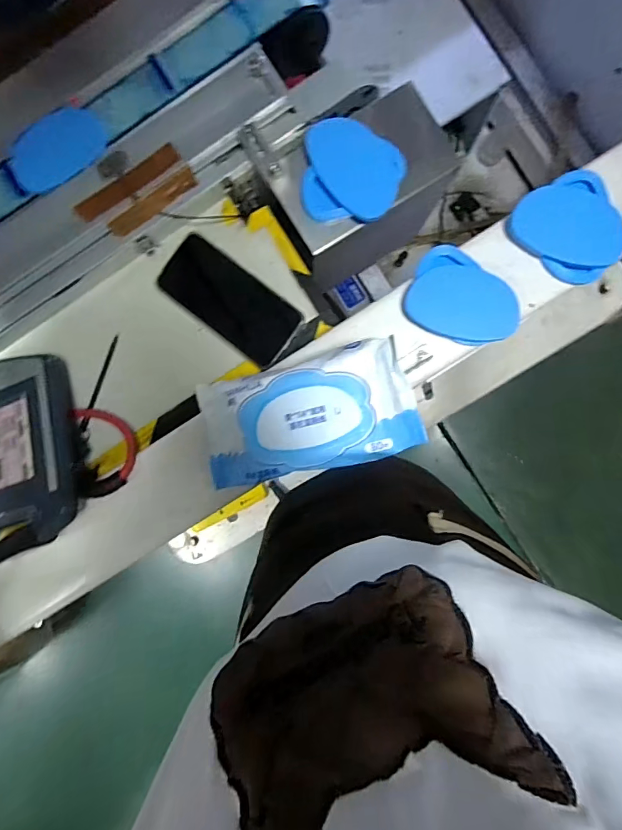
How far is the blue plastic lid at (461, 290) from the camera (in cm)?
44.5
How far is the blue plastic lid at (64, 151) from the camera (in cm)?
48.2
